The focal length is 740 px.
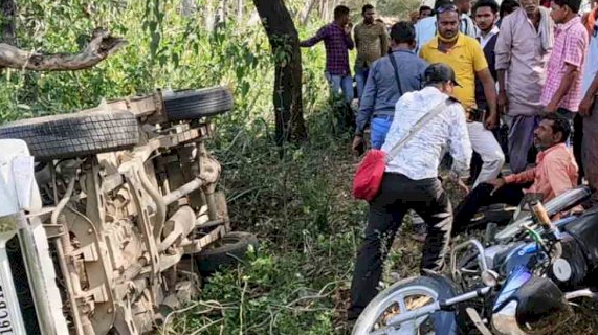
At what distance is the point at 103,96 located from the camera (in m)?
6.28

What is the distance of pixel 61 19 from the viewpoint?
6.72m

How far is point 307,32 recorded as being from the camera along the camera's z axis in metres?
18.8

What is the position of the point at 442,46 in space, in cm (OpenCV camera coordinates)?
(108, -91, 556)

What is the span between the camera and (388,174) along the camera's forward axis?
4.06 meters

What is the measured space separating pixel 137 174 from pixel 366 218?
2.15m

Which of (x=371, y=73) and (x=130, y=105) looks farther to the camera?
(x=371, y=73)

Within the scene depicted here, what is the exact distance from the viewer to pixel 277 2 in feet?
24.4

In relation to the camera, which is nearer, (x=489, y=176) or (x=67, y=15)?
(x=489, y=176)

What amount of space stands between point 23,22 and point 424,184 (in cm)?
416

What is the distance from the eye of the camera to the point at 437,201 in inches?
162

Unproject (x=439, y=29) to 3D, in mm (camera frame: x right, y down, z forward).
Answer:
(1049, -1030, 5523)

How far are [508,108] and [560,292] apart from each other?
9.00 ft

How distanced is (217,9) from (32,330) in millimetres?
6256

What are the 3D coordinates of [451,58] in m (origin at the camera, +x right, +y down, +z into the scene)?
(1.14, -0.81, 5.49)

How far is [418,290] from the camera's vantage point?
3651 millimetres

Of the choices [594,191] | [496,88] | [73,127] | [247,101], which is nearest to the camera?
[73,127]

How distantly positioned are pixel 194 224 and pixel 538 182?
2190 mm

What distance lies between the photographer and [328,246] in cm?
520

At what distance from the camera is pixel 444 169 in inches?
283

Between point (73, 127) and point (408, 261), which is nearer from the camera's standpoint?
point (73, 127)

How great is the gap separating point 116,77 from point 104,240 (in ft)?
12.7

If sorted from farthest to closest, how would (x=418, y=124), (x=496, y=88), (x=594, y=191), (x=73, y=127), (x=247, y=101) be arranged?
(x=247, y=101) > (x=496, y=88) > (x=594, y=191) > (x=418, y=124) > (x=73, y=127)
